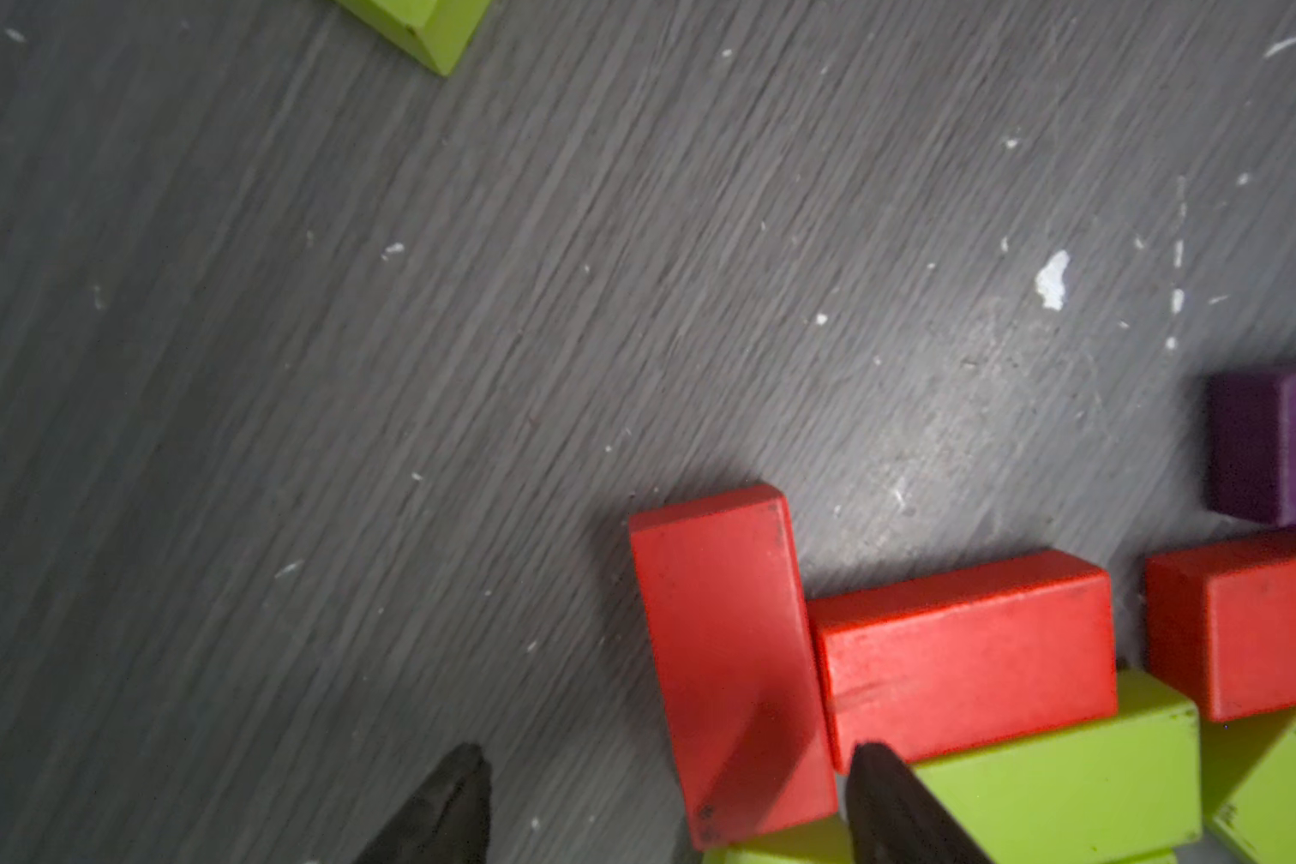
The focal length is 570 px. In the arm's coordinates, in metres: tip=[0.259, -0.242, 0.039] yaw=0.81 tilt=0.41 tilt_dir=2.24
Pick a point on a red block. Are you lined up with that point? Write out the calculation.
Red block: pixel (731, 657)
Where the gripper would land: (654, 708)
Error right in the picture ≈ 0.013 m
Error up in the picture ≈ 0.017 m
Picture right, in the arm's axes = (cos(yaw), sin(yaw)) = (cos(0.81), sin(0.81)) = (0.689, 0.724)
Picture up, in the arm's axes = (-sin(yaw), cos(yaw)) = (-0.724, 0.689)
Move = error right × picture right + error up × picture up = 0.013 × (0.689, 0.724) + 0.017 × (-0.724, 0.689) = (-0.003, 0.021) m
Goal = tip + move = (0.259, -0.242) + (-0.003, 0.021) = (0.256, -0.221) m
Length of the move = √((-0.003)² + 0.021²) = 0.021 m
Lined up (within 0.02 m)? 0.021 ≥ 0.02, so no
